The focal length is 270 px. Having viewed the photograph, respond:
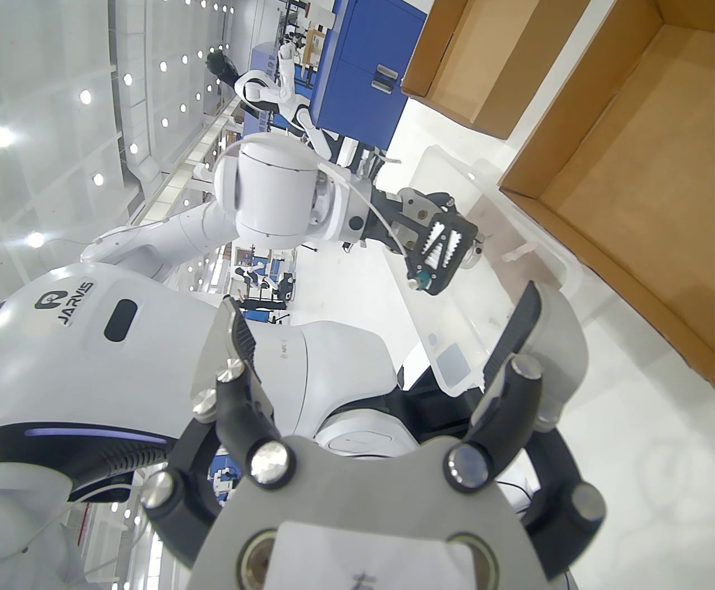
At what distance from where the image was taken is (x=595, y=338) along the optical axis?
0.26 metres

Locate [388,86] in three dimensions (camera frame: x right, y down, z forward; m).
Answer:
(0.101, -0.974, 1.324)

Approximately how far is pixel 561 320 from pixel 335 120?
60.85 inches

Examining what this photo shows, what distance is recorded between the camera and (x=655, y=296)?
22.1 cm

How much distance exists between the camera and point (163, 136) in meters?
4.54

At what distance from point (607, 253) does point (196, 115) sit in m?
7.08

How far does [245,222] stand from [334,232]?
91 mm

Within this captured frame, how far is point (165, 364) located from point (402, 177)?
0.58 m

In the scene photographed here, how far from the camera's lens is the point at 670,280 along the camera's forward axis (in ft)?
0.70

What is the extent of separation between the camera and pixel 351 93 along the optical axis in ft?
4.33

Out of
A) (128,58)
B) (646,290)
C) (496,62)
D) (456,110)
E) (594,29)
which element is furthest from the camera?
(128,58)

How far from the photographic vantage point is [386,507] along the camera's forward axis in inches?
2.07

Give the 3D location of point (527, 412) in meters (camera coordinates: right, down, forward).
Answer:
(0.041, 0.034, 0.068)

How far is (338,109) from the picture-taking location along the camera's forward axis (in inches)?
52.90

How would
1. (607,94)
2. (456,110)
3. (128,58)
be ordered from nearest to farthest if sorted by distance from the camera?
(607,94) < (456,110) < (128,58)

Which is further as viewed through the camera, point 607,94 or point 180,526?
point 607,94

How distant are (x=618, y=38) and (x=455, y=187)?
10.09 inches

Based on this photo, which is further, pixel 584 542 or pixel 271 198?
pixel 271 198

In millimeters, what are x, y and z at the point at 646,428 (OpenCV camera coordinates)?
(239, 128, 217)

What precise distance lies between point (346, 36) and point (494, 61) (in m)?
1.12

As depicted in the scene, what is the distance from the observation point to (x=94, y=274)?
0.34 metres

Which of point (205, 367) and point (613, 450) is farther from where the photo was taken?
point (613, 450)

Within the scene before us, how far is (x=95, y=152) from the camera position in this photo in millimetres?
3257
